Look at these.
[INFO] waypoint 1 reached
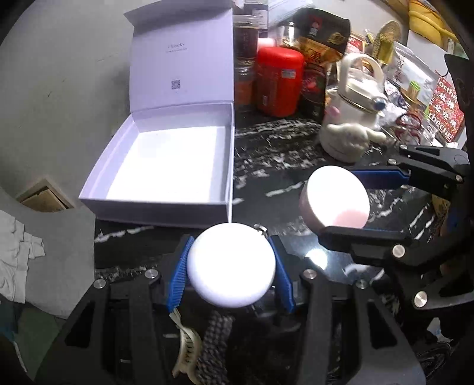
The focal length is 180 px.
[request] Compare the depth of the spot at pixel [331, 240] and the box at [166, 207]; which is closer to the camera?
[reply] spot at pixel [331, 240]
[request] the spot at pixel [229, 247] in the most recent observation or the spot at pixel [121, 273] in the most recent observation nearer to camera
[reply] spot at pixel [229, 247] in the most recent observation
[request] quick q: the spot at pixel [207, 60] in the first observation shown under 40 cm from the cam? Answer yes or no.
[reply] yes
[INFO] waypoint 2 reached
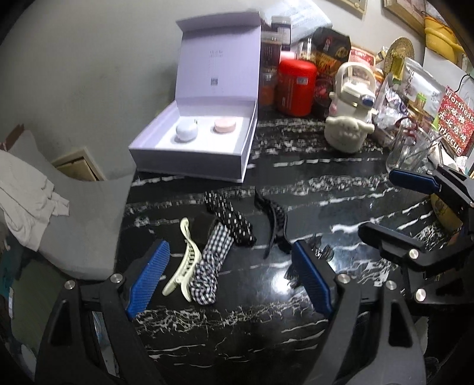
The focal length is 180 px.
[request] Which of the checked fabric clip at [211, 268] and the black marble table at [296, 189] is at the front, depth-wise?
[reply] checked fabric clip
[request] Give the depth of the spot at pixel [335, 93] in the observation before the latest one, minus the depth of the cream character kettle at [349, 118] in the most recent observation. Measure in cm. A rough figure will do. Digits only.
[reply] -4
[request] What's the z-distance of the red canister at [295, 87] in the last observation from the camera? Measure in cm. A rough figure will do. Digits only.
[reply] 39
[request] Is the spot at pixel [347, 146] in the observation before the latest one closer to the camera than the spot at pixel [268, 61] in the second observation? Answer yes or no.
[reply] yes
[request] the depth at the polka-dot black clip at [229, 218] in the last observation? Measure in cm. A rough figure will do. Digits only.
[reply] 24
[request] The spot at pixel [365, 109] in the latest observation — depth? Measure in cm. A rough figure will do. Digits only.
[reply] 26
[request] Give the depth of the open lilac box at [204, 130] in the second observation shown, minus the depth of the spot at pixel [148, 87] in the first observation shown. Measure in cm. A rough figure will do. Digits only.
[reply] 12
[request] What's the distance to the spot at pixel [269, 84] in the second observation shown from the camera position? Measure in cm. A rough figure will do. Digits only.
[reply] 43
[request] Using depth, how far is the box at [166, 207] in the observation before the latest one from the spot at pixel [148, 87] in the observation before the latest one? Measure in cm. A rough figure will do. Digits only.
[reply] 27
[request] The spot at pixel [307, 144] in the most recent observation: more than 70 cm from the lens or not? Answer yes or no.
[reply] no
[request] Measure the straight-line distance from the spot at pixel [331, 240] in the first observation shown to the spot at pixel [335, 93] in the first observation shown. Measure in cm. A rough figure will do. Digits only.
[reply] 27
